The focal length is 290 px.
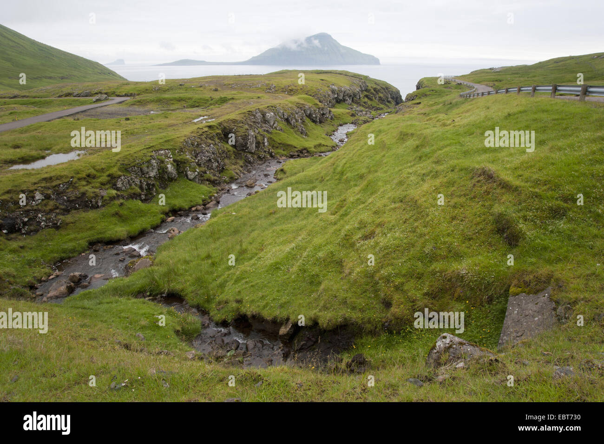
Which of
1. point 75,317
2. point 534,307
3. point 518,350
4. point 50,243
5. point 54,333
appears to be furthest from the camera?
point 50,243

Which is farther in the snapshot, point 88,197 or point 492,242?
point 88,197

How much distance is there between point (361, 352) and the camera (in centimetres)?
1869

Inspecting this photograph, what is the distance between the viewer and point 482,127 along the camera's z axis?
34406 mm

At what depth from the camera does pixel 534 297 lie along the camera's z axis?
604 inches

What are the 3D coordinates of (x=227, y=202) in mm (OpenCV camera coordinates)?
(-15036, -4054, 59125)

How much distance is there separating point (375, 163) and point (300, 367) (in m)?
32.3

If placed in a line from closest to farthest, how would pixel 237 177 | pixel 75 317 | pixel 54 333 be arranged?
pixel 54 333 → pixel 75 317 → pixel 237 177

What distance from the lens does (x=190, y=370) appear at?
14.2m

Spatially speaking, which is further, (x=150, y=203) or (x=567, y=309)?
(x=150, y=203)

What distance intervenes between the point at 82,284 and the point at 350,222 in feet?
105

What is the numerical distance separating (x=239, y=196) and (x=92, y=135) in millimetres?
42151

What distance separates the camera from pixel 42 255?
1544 inches

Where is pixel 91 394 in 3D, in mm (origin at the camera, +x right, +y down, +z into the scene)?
(-8626, 7057, 11930)

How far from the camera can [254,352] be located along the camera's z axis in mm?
23156

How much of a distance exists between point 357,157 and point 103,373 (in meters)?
44.8

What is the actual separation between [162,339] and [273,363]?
9.89m

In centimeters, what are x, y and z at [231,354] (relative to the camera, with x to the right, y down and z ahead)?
(-554, 1039, 2278)

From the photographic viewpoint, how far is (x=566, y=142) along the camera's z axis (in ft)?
75.3

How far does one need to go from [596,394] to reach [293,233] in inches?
1160

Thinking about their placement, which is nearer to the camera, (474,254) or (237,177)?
(474,254)

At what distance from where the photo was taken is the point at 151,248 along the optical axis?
4256cm

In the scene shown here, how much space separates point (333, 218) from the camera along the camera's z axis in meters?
33.7
